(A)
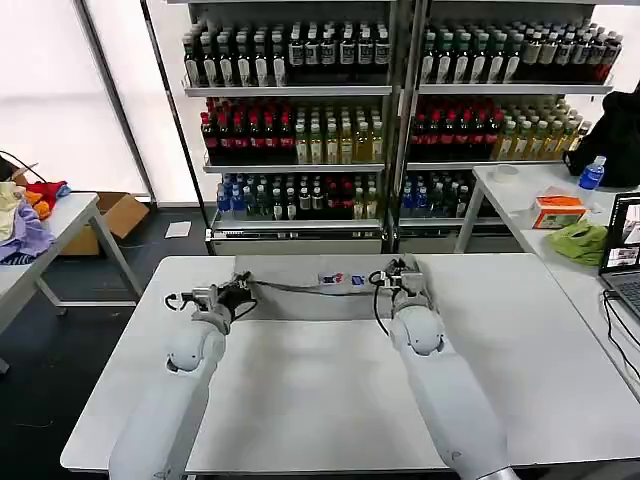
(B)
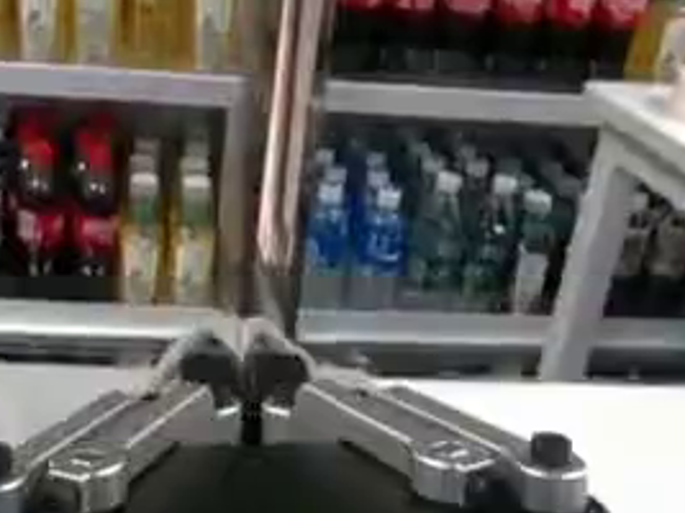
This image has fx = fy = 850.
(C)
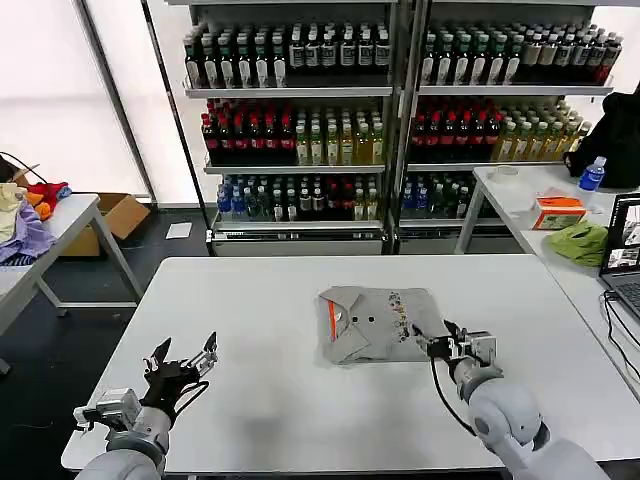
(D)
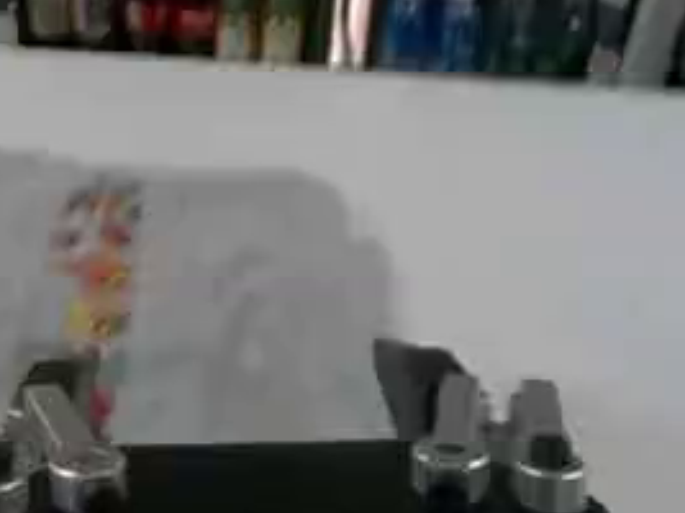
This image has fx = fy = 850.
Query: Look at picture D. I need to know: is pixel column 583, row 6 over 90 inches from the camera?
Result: no
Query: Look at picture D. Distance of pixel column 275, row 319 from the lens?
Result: It's 13.3 inches away.
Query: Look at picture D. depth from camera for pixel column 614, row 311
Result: The camera is 14.5 inches from pixel column 614, row 311.
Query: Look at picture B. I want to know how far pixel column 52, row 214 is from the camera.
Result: Approximately 42.3 inches.
